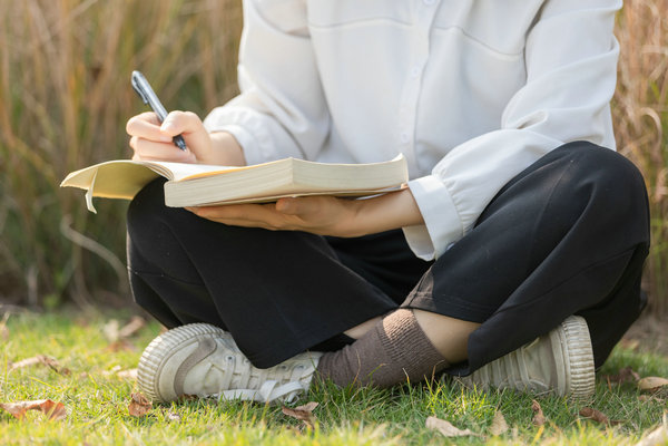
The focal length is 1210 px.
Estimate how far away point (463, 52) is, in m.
1.47
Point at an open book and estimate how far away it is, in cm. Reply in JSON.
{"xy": [237, 182], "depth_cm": 119.6}
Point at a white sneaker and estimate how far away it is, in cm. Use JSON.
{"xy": [217, 368], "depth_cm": 135.1}
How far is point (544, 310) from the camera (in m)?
1.27
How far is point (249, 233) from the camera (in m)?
1.34
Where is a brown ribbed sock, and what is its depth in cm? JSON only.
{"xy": [384, 355], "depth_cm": 131.4}
